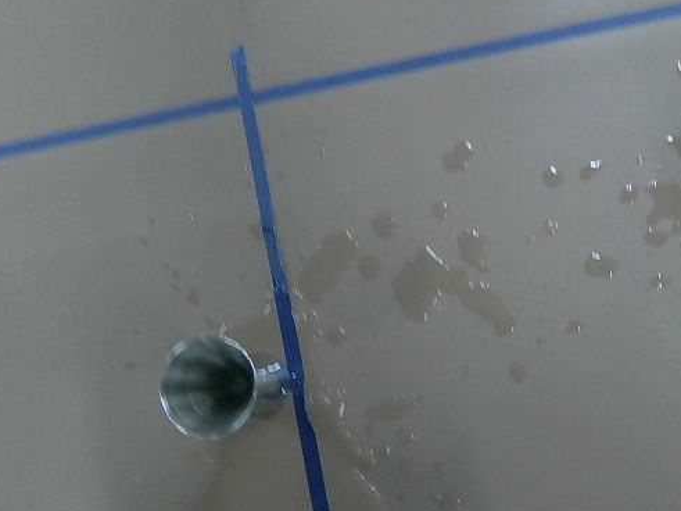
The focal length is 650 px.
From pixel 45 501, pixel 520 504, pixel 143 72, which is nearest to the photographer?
pixel 520 504

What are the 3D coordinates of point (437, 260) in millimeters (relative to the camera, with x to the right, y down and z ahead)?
(66, 3, 432)

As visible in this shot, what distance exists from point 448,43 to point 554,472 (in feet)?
0.990

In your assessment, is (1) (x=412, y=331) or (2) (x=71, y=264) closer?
(1) (x=412, y=331)

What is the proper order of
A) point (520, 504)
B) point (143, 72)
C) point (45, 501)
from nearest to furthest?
point (520, 504)
point (45, 501)
point (143, 72)

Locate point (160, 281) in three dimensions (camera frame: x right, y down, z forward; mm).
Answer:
(-122, 18, 446)

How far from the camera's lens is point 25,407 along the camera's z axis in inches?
17.23

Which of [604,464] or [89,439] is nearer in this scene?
[604,464]

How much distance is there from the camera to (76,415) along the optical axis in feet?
1.422

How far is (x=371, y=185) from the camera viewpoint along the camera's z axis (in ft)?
1.466

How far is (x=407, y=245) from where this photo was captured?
0.436m

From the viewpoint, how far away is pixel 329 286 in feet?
1.429

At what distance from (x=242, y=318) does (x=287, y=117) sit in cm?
14.5

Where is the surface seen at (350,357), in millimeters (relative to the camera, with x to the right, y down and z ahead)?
(6, 67, 425)

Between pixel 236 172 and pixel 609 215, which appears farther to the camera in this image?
pixel 236 172

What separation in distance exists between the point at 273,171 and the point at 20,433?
0.242 metres

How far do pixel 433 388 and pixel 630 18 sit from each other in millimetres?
297

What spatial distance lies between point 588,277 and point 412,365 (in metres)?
0.132

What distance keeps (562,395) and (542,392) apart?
0.041 feet

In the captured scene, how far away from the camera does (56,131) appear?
1.558 ft

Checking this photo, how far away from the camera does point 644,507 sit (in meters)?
0.390

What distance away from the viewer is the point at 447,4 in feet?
1.534

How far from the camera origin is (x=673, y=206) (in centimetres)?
42.5
